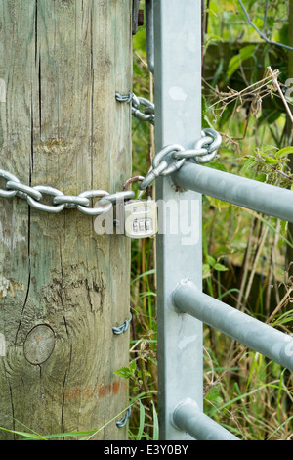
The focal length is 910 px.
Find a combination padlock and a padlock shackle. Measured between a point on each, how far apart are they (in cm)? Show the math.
Combination padlock: pixel (140, 214), depth ≈ 112.3 cm
Padlock shackle: pixel (137, 180), depth ≈ 116.1 cm
Difference across the image ≈ 4.5 cm
Depth difference = 116.1 - 112.3 = 3.8 cm
Distance = √(difference across the image² + depth difference²) = √(4.5² + 3.8²) = 5.9 cm
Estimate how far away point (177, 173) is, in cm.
113.5
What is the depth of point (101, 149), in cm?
112.9
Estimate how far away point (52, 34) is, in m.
1.070
